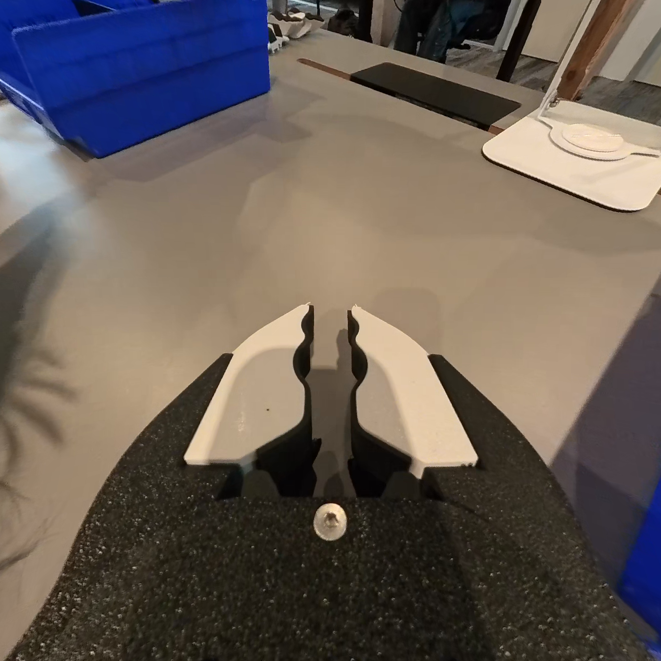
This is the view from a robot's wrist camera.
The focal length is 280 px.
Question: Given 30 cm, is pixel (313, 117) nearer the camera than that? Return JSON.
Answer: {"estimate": false}

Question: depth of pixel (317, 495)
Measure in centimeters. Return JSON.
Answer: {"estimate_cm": 13.9}

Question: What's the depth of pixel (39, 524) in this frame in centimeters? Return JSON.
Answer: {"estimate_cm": 13.3}

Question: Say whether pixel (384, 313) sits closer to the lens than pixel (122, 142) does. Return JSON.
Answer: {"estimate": true}

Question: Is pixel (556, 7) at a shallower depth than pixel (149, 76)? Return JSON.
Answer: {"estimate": false}

